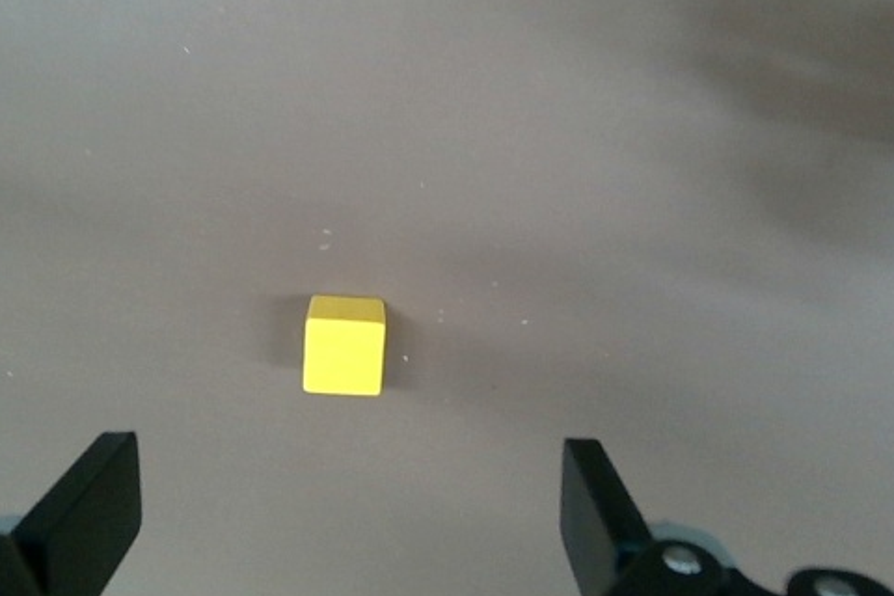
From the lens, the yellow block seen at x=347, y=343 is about 45.7 cm away.
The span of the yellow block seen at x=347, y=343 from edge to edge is 5.3 cm.
